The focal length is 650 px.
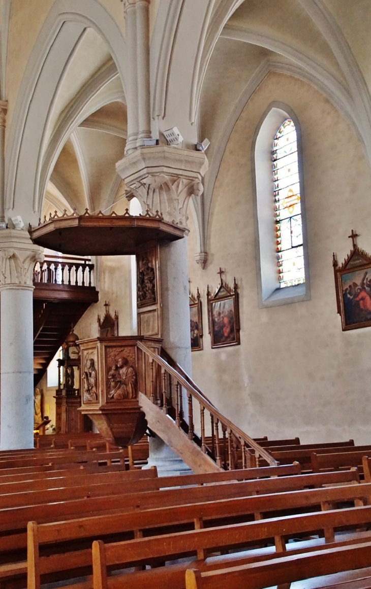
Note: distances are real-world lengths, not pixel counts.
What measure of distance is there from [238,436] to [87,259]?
13.4 metres

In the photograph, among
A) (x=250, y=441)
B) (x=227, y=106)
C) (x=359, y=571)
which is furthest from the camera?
(x=227, y=106)

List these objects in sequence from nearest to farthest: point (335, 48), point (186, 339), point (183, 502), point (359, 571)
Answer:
point (359, 571) < point (183, 502) < point (186, 339) < point (335, 48)

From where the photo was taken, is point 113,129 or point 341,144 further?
point 113,129

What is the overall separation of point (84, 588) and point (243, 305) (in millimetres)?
11816

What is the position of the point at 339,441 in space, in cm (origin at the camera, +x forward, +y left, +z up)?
(1165, -276, -264)

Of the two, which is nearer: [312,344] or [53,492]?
[53,492]

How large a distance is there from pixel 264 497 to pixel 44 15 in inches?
405

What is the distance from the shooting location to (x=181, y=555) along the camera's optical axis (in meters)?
3.32

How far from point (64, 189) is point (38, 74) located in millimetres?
7875

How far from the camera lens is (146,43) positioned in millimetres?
8031

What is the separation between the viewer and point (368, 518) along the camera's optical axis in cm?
280

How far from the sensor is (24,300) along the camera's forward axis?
12031mm

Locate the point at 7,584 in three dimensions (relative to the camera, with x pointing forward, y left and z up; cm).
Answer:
(311, 85, -139)

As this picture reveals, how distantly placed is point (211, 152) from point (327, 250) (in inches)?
177

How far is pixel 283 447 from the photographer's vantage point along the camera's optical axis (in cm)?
792

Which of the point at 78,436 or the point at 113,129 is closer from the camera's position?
the point at 78,436

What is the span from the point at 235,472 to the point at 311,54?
9300mm

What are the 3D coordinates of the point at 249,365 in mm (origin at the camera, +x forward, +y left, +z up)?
(13961, -1386, -1523)

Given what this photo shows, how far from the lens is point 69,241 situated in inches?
308

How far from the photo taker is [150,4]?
320 inches

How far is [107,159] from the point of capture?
18.1m

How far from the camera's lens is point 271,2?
38.9 feet
